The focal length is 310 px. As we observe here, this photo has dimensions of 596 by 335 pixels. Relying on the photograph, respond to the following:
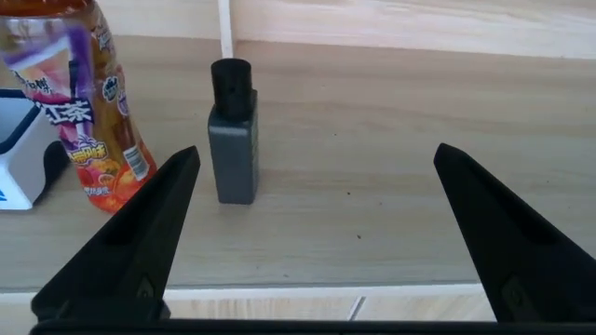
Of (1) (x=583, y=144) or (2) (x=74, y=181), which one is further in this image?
(1) (x=583, y=144)

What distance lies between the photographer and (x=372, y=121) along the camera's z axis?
435 mm

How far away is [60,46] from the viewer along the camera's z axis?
0.180m

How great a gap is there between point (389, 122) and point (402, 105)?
0.054 meters

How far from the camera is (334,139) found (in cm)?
40.3

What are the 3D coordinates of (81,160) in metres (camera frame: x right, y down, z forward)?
(-0.174, -0.008, 0.248)

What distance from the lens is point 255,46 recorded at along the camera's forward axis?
0.571 metres

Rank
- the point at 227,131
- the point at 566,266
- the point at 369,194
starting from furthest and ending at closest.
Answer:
1. the point at 369,194
2. the point at 227,131
3. the point at 566,266

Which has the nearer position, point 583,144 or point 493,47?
point 583,144

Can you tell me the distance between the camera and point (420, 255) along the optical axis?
29.6cm

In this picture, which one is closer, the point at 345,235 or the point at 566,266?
the point at 566,266

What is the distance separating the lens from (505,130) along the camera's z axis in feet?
1.464

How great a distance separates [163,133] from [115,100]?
0.158 metres

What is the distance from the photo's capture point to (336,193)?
340mm

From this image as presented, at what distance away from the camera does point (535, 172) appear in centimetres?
39.2

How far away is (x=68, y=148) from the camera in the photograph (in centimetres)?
23.7

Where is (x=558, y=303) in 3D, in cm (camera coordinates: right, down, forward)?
(5.6, 2.9, 6.5)

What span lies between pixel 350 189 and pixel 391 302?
0.121m

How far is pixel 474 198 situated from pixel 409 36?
0.601 meters

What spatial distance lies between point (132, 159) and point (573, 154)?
550 mm

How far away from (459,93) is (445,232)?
0.965 feet

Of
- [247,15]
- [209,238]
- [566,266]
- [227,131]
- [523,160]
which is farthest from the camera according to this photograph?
[247,15]

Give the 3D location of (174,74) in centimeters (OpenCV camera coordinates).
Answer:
(-19.1, -15.0, 48.4)
